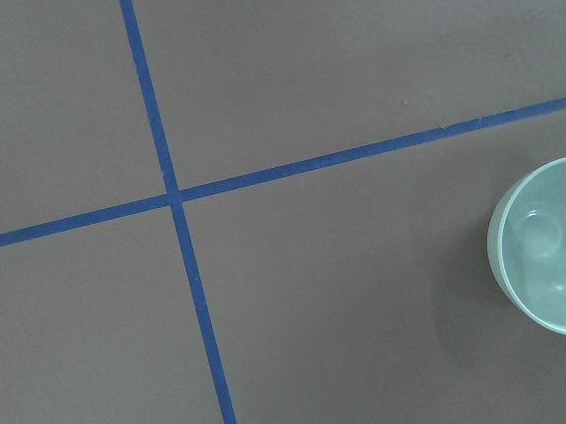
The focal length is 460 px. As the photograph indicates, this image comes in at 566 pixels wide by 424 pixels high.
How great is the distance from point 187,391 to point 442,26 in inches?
14.78

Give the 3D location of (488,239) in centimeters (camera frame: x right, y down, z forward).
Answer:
(16.6, 2.2, 37.4)

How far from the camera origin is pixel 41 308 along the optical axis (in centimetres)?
37.1

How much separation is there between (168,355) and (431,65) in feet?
1.080

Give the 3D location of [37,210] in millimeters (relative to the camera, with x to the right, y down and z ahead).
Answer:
(-197, -1, 372)

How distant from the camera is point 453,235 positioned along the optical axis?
39.7cm

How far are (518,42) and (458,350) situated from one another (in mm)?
274

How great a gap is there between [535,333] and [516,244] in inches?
3.20

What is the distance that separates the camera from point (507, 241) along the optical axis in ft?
1.286

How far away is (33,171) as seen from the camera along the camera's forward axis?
0.372 m

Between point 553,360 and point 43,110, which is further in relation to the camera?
point 553,360

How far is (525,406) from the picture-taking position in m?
0.400

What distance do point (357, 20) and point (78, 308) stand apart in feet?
1.087

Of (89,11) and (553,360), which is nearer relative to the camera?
(89,11)

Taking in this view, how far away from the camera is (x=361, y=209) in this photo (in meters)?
0.391

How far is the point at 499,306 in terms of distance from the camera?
399mm

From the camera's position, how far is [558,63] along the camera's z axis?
0.405m

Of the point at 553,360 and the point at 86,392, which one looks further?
the point at 553,360

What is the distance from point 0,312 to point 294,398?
246mm

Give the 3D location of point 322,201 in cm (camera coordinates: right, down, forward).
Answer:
(3.3, -0.9, 38.9)

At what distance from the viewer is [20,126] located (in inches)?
14.62
